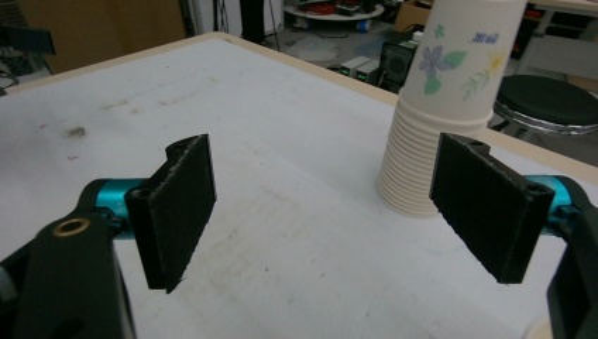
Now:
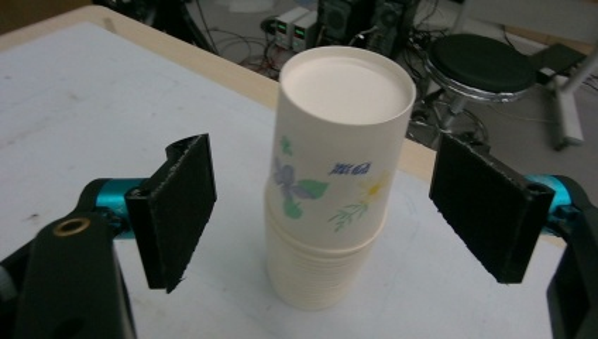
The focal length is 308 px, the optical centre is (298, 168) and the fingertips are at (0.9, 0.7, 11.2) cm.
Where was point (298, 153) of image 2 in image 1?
[448, 32]
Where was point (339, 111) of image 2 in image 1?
out of view
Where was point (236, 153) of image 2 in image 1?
[341, 119]
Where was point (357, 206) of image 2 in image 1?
[482, 76]
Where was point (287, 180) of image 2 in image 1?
[433, 60]
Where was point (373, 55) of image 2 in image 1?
out of view
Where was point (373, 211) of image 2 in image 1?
[491, 86]
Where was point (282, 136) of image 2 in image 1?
[437, 24]
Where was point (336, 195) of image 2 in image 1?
[471, 63]
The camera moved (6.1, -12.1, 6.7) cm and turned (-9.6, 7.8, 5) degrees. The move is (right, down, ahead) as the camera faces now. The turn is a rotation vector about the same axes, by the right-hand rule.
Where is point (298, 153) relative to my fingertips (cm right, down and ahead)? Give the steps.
Match in image 1: (448, 32)
Lens distortion: small
Without the rotation = (448, 32) rotated by (9.6, -7.8, -5) degrees = (396, -37)
Shift in y = -37 - 153 = -190 px
Pixels from centre = -37 - 168 = -205 px
Depth = (focal length * move down - pixels from centre * move ahead) / shift = (308 * (-12.1) - (-205) * 6.7) / (-190) = (-3726.8 - (-1373.5)) / (-190) = -2353.3 / (-190) = 12.4 cm
Right of the camera = (x - centre x) * depth / focal length = (298 - 298) * 12.4 / 308 = 0.0 cm
Down from the camera = (y - centre y) * depth / focal length = (153 - 168) * 12.4 / 308 = -0.6 cm
From the fingertips = (right, down, depth) - fingertips = (0.0, -0.6, 12.4) - (0.9, 0.7, 11.2) = (-0.9, -1.3, 1.2) cm
Between the fingers? no
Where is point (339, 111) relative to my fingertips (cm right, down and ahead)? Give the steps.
Match in image 1: out of view, so can't triangulate
Depth by eye: about 10.7 cm
Right of the camera = (x - centre x) * depth / focal length = (339 - 298) * 10.7 / 308 = 1.4 cm
Down from the camera = (y - centre y) * depth / focal length = (111 - 168) * 10.7 / 308 = -2.0 cm
From the fingertips = (right, down, depth) - fingertips = (1.4, -2.0, 10.7) - (0.9, 0.7, 11.2) = (0.5, -2.7, -0.5) cm
Between the fingers? no
